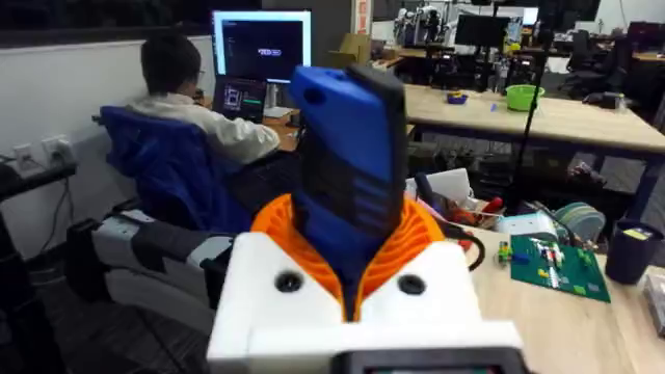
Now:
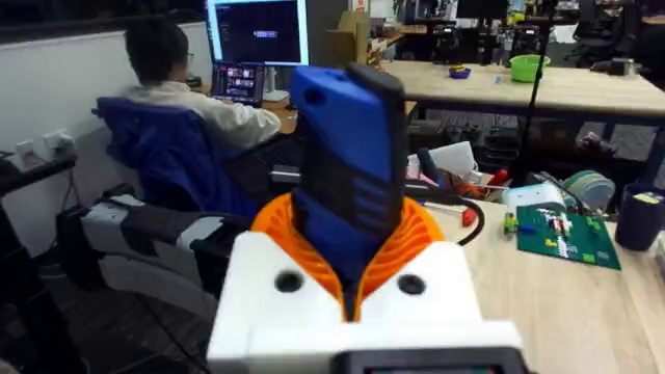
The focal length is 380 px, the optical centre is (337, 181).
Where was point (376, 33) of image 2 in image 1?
[377, 55]
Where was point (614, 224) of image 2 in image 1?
[604, 257]
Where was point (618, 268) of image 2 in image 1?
[608, 301]
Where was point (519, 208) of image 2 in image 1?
[512, 237]
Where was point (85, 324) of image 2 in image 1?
[71, 334]
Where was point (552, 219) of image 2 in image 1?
[544, 250]
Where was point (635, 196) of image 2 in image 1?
[624, 232]
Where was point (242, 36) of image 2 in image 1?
[247, 53]
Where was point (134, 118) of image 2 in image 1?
[136, 129]
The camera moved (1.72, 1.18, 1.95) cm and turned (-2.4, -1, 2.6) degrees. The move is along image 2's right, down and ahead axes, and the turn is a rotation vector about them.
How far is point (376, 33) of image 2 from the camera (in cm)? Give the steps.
Same point in image 1: (377, 55)
Lens distortion: small
With the camera's turn undone = (377, 55) rotated by (2.4, 1, -2.6) degrees = (378, 35)
Parallax in x = 378 - 376 = 2 px, too small to triangulate
Depth by eye ≈ 438.4 cm
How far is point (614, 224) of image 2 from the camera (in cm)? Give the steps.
Same point in image 1: (604, 257)
Lens distortion: small
With the camera's turn undone = (604, 257) rotated by (2.4, 1, -2.6) degrees = (615, 229)
Parallax in y = 229 - 224 = 5 px, too small to triangulate
Depth by eye ≈ 75.5 cm
